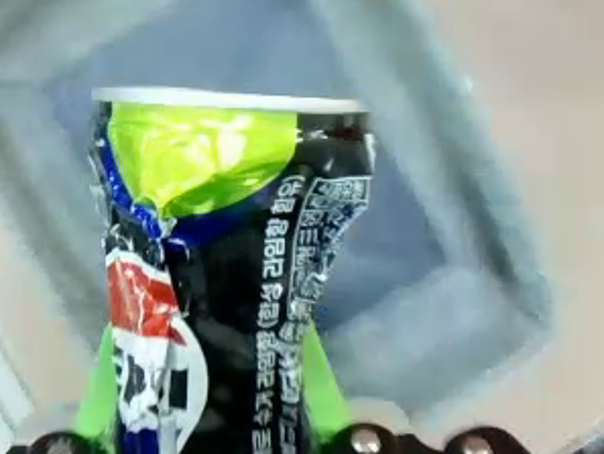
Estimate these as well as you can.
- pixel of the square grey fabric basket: <444, 263>
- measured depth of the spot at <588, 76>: 43.1 cm
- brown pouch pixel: Not in frame
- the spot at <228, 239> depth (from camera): 10.8 cm
